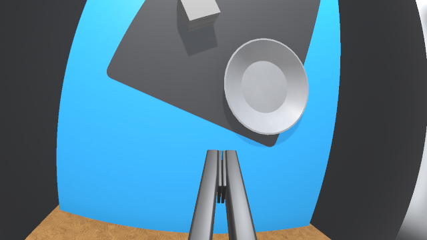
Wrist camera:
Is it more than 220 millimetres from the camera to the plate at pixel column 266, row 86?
Yes.

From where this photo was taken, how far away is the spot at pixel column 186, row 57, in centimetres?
31

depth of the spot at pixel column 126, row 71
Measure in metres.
0.29

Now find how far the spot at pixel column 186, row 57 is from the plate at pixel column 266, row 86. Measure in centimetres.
15

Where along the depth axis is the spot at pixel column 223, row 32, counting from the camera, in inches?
13

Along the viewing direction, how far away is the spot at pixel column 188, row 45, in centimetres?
31

